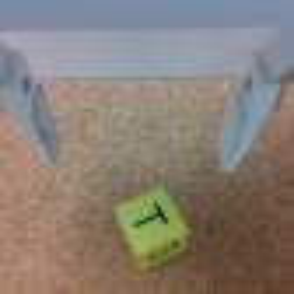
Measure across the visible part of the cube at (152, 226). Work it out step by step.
True span ≈ 3.5 cm
Edges: (126, 240), (179, 213)
Span in the image = √((179 − 126)² + (240 − 213)²) = 59 px
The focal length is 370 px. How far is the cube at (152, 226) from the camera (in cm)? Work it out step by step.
Depth = focal length × true span ÷ span in the image = 370 × 3.5 ÷ 59 = 21.9 cm
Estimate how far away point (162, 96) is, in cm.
31.4
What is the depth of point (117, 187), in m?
0.27
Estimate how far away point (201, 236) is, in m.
0.25
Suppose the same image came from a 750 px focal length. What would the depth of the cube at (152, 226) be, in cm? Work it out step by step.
Depth = focal length × true span ÷ span in the image = 750 × 3.5 ÷ 59 = 44.5 cm
